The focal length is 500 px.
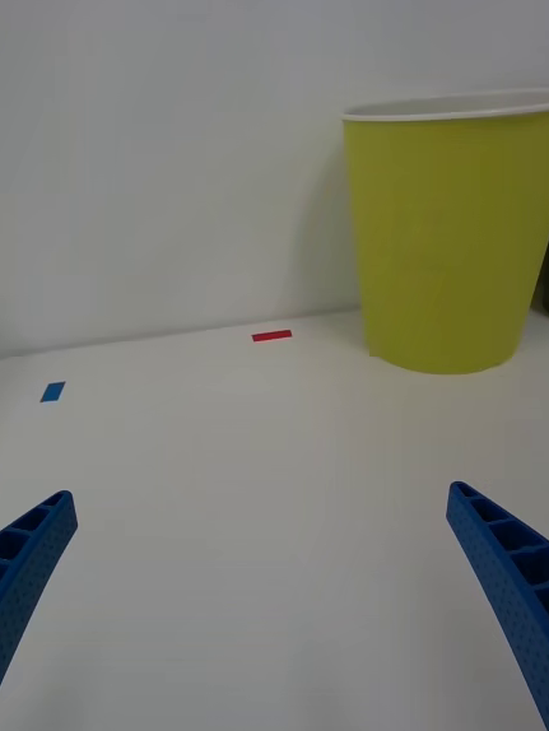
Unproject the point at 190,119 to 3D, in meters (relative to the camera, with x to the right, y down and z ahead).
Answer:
(-0.085, -0.249, 0.498)

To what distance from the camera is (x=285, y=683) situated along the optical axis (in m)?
0.251

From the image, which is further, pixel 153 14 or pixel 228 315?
pixel 228 315

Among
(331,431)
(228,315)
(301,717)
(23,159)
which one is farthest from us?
(228,315)

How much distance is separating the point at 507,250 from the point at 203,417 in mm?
300

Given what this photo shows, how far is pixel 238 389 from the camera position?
0.498 metres

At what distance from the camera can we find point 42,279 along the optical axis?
56.7 cm

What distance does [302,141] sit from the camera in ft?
1.712

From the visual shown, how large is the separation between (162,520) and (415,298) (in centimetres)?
28.5

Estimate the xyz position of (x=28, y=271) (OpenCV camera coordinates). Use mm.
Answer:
(-280, -107, 561)

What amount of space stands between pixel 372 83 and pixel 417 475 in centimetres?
38.9

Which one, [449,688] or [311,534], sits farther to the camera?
[311,534]

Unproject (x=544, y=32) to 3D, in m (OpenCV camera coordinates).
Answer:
(0.272, -0.335, 0.499)

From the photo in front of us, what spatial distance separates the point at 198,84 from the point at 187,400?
1.018 feet

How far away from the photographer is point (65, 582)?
0.319 m

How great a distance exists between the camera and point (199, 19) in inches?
17.97

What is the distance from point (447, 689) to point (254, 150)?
1.588ft

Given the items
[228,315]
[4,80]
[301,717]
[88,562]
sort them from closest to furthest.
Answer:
[301,717] < [88,562] < [4,80] < [228,315]

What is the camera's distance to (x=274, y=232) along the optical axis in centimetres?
56.8

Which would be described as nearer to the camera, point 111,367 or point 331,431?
point 331,431

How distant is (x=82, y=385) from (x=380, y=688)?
1.354 feet

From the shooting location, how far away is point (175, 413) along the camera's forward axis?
473 mm

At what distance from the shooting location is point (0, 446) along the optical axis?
0.455 meters
